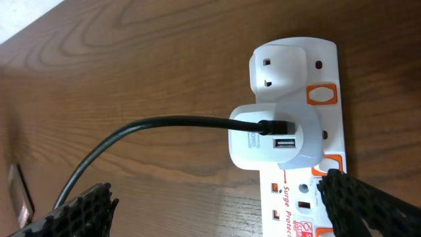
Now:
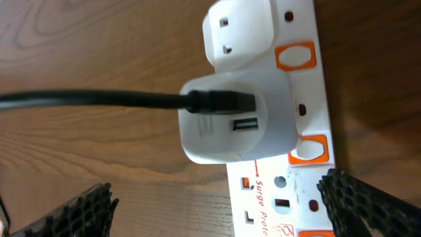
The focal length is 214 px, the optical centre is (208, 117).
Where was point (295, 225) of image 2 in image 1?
[313, 222]
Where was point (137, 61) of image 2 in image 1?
[181, 79]
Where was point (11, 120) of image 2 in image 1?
[47, 117]
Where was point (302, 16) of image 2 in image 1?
[328, 65]
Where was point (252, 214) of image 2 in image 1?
[279, 212]
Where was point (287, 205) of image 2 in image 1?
[308, 207]
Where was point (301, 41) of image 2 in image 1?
[327, 84]
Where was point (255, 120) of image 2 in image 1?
[293, 140]
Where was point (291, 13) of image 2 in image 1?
[320, 62]
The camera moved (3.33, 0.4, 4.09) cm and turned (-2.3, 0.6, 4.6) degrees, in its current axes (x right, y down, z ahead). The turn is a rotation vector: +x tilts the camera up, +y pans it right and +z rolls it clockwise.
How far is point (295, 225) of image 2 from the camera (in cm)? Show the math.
Match in image 1: (313, 222)
Lens distortion: small
Without the rotation = (313, 222) rotated by (2.3, -0.6, -4.6) degrees = (316, 203)
Parallax in y = 203 − 225 = -22 px
Pixels from centre = 203 − 117 = 86 px
Depth = (focal length × move down − pixels from centre × move ahead) ÷ parallax = (214 × 0.4 − 86 × 4.09) ÷ (-22) = (85.6 − 351.74) ÷ (-22) = -266.14 ÷ (-22) = 12.1 cm
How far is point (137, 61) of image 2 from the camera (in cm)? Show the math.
Match in image 1: (181, 79)
Lens distortion: small
Without the rotation = (181, 79) rotated by (2.3, -0.6, -4.6) degrees = (175, 72)
Parallax in x = 175 − 137 = 38 px
Pixels from centre = 175 − 208 = -33 px
Depth = (focal length × move right − pixels from centre × move ahead) ÷ parallax = (214 × 3.33 − (-33) × 4.09) ÷ 38 = (712.62 − (-134.97)) ÷ 38 = 847.59 ÷ 38 = 22.3 cm
